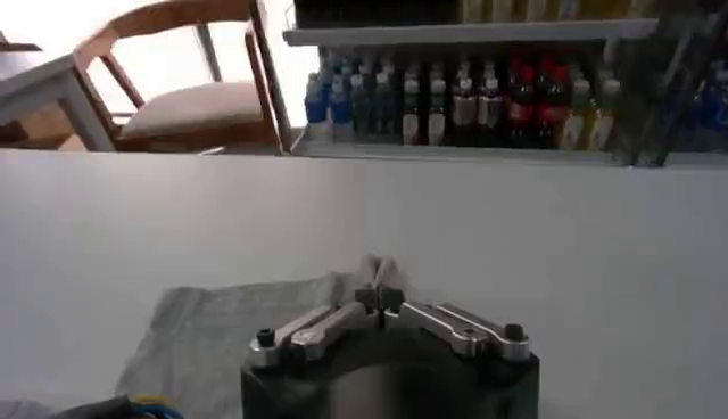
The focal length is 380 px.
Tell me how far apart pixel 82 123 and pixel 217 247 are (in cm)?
81.2

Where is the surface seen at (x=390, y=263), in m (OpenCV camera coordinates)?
(0.015, 0.030, 0.247)

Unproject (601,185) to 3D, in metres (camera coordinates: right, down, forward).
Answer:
(0.183, -0.025, 0.294)

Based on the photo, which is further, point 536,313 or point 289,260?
point 289,260

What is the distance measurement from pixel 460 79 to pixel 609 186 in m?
0.818

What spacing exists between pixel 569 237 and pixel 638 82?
0.958 m

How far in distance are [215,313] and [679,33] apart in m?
1.027

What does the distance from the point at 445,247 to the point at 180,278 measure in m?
0.181

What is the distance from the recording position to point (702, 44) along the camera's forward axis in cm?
76.6

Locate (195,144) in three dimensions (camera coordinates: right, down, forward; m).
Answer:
(-0.563, -0.237, 1.221)

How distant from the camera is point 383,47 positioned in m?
1.162

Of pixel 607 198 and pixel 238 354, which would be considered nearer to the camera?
pixel 238 354

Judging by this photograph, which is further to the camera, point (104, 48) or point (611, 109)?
point (104, 48)

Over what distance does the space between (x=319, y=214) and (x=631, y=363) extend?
214mm

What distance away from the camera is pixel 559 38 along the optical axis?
870 millimetres

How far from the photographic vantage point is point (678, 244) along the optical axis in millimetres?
241

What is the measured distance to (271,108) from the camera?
1.213 m

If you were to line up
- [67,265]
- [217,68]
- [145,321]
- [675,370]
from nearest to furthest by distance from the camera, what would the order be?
[675,370], [145,321], [67,265], [217,68]

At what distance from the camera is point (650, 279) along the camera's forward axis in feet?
0.729

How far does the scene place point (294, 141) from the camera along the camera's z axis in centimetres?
130.1

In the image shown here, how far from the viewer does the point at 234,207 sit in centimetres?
31.0

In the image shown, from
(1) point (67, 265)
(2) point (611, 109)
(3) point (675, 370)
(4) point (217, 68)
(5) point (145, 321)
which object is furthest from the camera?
(4) point (217, 68)

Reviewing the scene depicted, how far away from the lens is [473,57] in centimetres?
111.8
